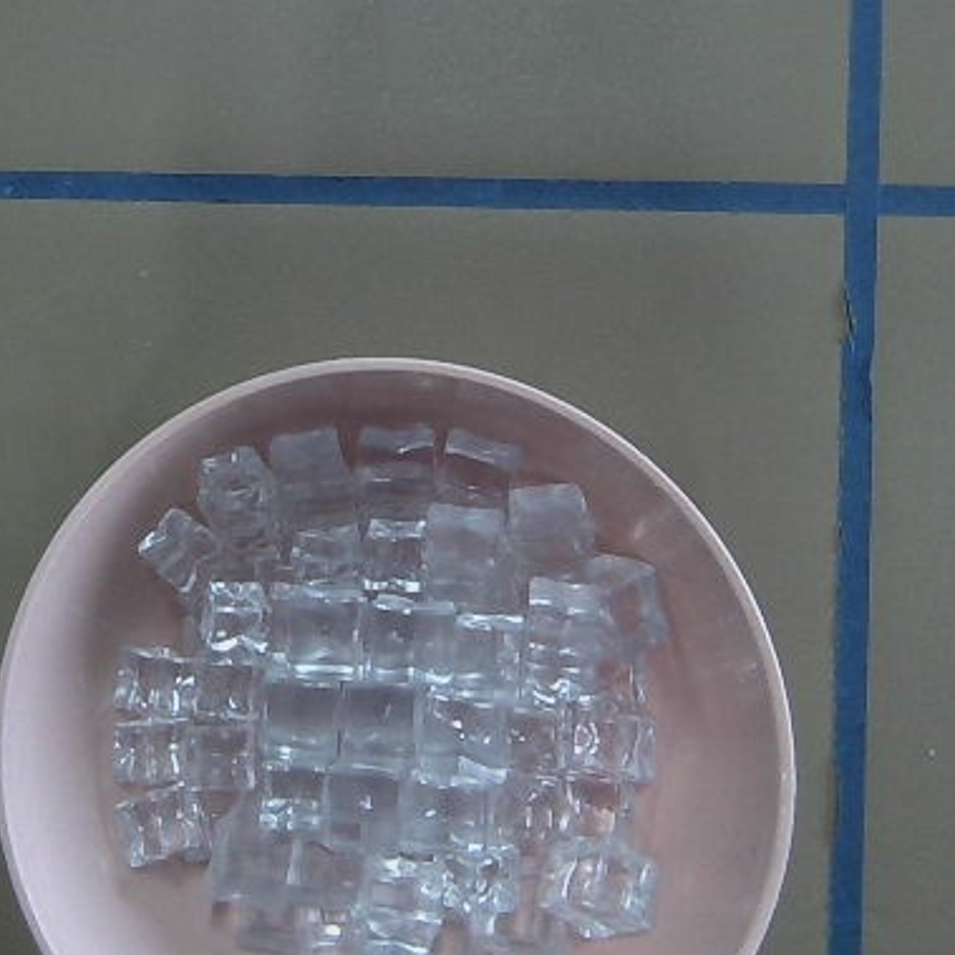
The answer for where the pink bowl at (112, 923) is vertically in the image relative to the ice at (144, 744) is down.
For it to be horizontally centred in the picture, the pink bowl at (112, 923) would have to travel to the right.
